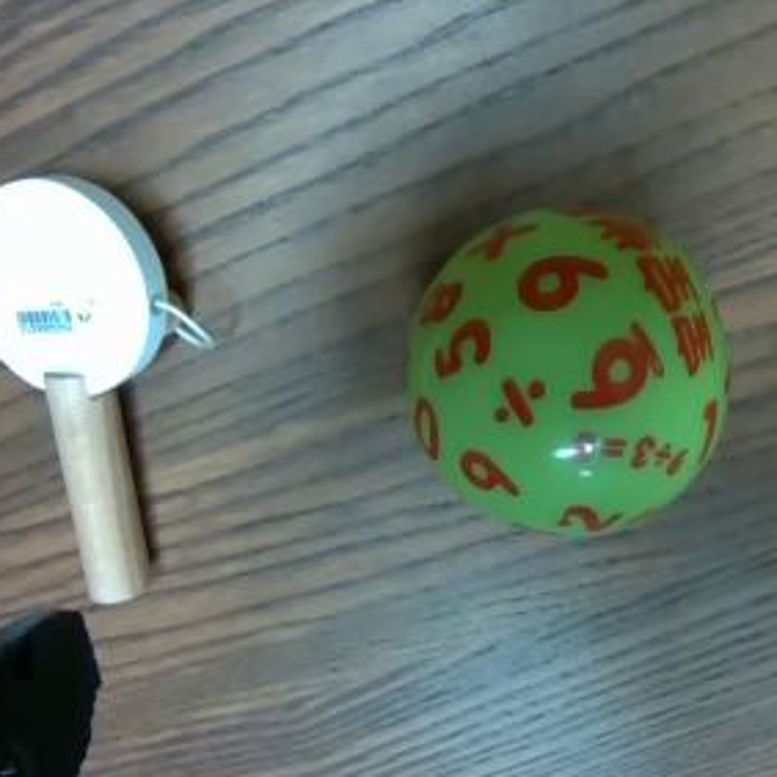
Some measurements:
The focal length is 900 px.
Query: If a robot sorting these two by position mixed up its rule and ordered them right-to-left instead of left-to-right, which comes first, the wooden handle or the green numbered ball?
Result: the green numbered ball
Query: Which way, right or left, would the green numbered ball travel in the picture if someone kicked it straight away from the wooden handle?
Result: right
